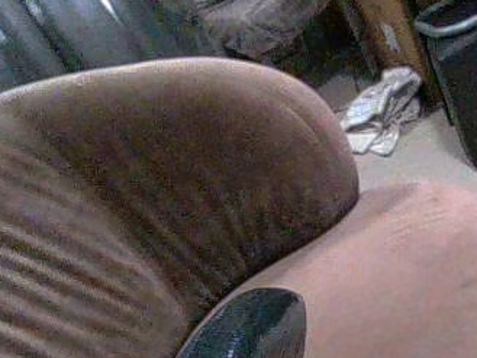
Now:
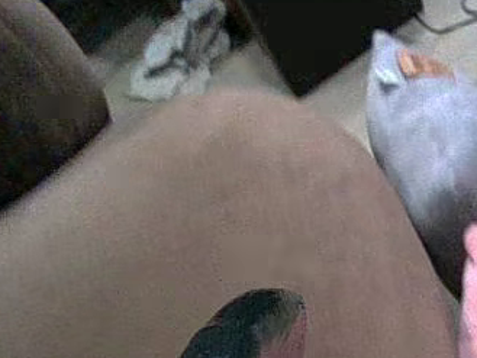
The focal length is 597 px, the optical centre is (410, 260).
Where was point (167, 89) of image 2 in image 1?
[361, 143]
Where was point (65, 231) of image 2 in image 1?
[345, 289]
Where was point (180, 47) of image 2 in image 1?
[379, 111]
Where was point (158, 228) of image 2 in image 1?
[420, 303]
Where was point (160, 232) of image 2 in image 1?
[421, 307]
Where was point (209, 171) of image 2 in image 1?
[454, 264]
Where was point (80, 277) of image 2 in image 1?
[364, 329]
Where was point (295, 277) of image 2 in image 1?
out of view
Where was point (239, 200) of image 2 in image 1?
out of view
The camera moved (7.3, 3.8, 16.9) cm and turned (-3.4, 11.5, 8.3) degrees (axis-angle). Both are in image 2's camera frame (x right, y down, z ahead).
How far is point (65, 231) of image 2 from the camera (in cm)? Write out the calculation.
Match in image 1: (345, 289)
Lens distortion: small
With the camera's turn undone = (345, 289) rotated by (3.4, -11.5, -8.3) degrees = (222, 272)
Disparity in x = 222 − 65 = 157 px
Pixels from centre = 222 − 410 = -188 px
Depth = (focal length × move right − pixels from centre × move ahead) / disparity = (597 × 7.3 − (-188) × 16.9) / 157 = (4358.1 − (-3177.2)) / 157 = 7535.3 / 157 = 48.0 cm
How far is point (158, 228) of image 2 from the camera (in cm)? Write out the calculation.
Match in image 1: (420, 303)
Lens distortion: small
With the camera's turn undone = (420, 303) rotated by (3.4, -11.5, -8.3) degrees = (303, 275)
Disparity in x = 303 − 158 = 145 px
Pixels from centre = 303 − 410 = -107 px
Depth = (focal length × move right − pixels from centre × move ahead) / disparity = (597 × 7.3 − (-107) × 16.9) / 145 = (4358.1 − (-1808.3)) / 145 = 6166.4 / 145 = 42.5 cm
